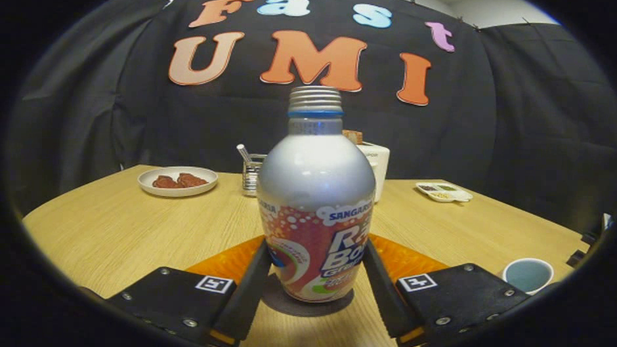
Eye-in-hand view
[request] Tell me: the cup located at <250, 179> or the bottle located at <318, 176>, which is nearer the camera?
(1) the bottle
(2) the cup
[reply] (1)
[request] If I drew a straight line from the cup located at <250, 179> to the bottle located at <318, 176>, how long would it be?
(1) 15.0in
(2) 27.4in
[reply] (1)
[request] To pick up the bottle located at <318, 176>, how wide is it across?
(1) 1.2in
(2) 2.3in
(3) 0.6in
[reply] (2)
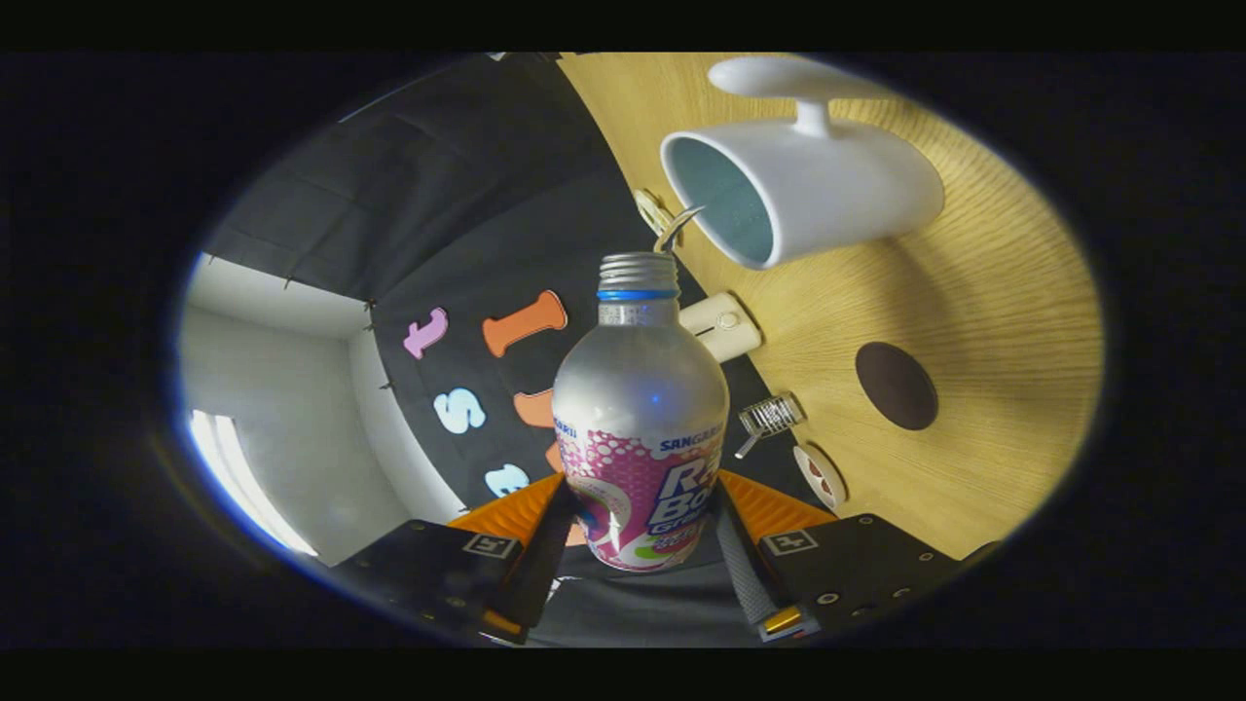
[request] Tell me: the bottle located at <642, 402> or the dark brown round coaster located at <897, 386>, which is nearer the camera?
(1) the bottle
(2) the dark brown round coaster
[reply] (1)
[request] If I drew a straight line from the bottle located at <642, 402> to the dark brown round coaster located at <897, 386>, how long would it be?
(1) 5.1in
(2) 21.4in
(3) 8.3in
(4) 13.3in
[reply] (3)
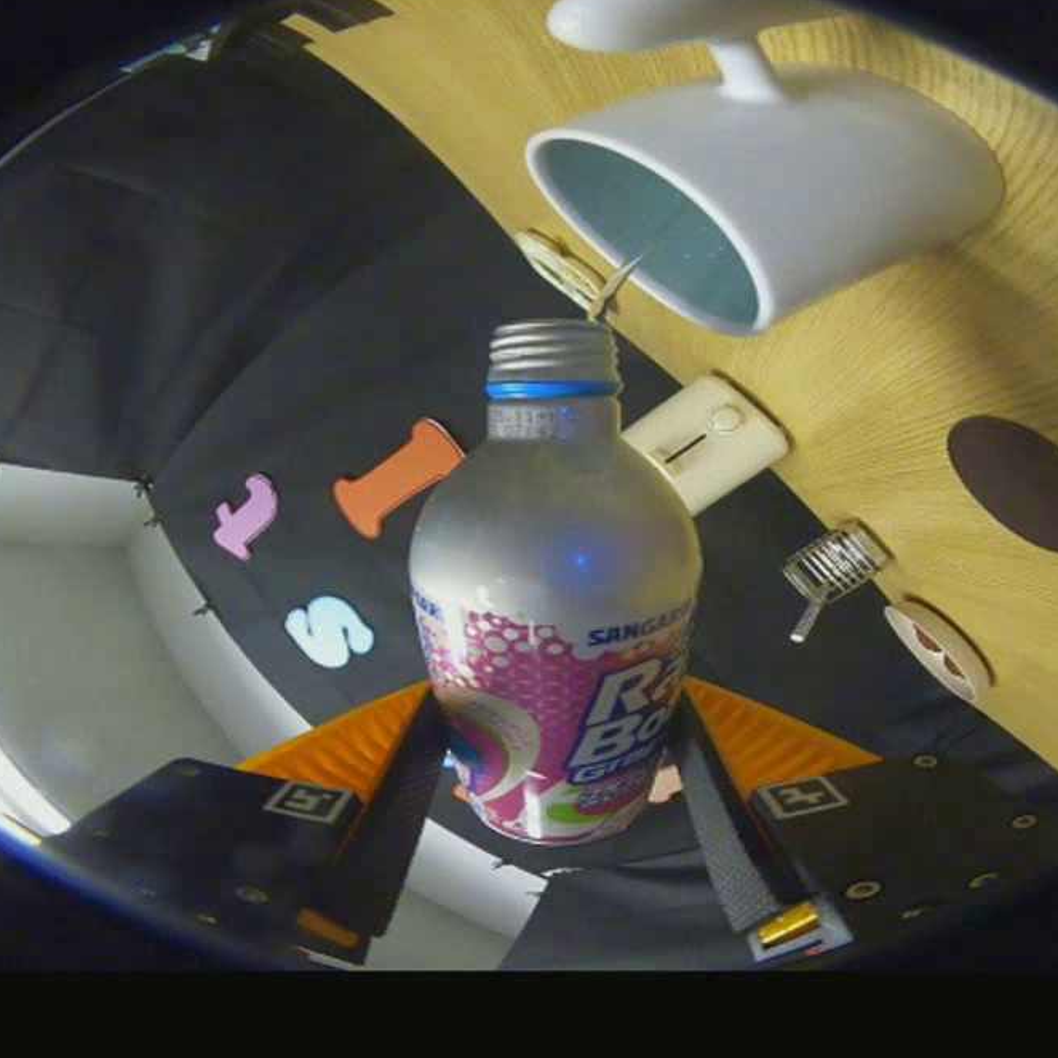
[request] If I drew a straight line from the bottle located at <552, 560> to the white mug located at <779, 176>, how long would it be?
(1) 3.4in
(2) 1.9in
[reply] (1)
